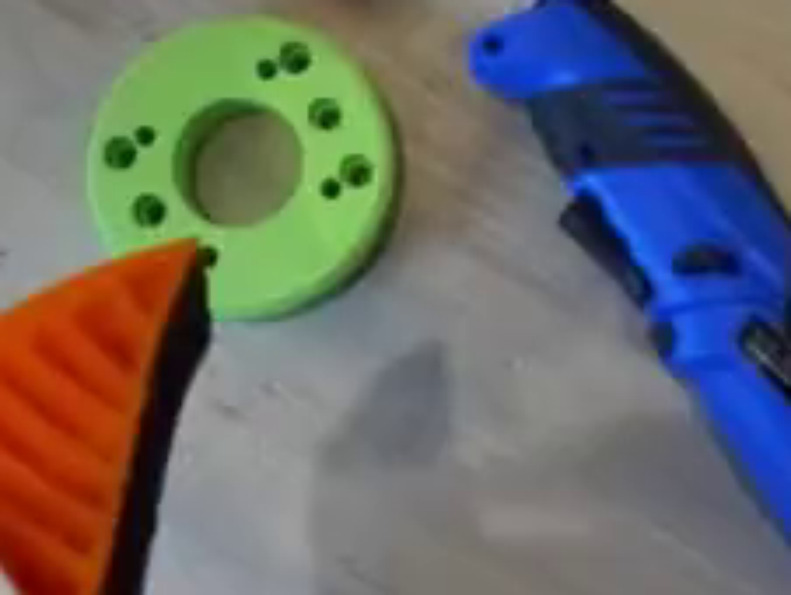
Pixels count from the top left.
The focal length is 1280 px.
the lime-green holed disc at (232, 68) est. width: 88 mm
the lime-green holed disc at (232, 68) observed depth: 367 mm
